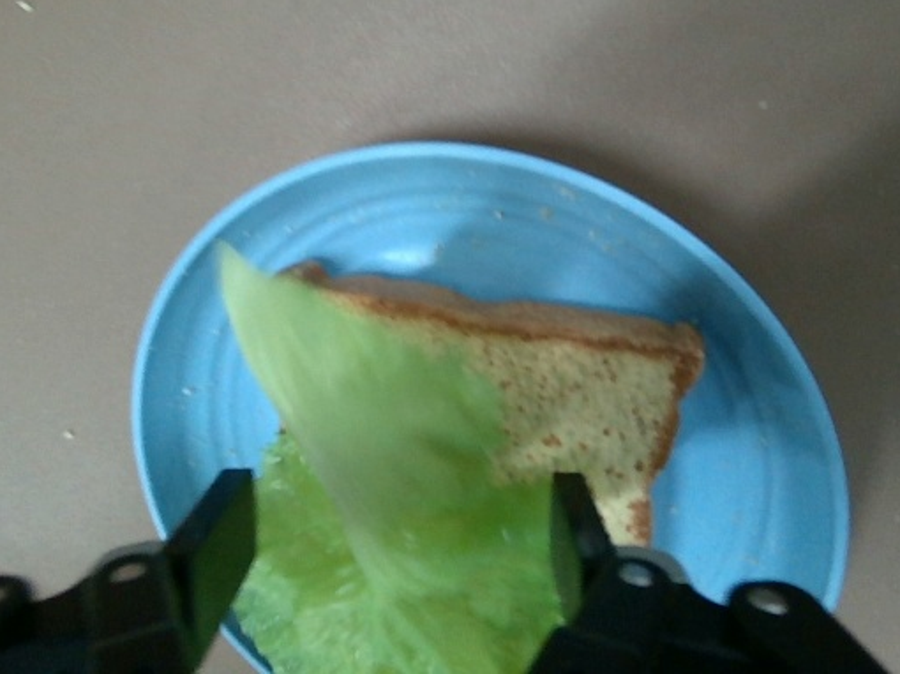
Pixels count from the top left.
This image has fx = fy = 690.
Question: Does the robot need to move its hand up or down, as its camera sees things, to point at the green lettuce leaf seen at column 403, row 563?
Answer: down

Question: how far should the hand go to the side and up or down to be in front of the blue plate seen at column 496, row 224
Answer: 0.022 m to the right, then 0.065 m up

Question: Along the direction of approach, how far does the blue plate seen at column 496, row 224 lie ahead of the tips?
Answer: 0.017 m

Question: Please report the distance between the lens and the green lettuce leaf seen at column 403, row 563.
Answer: 0.159 m

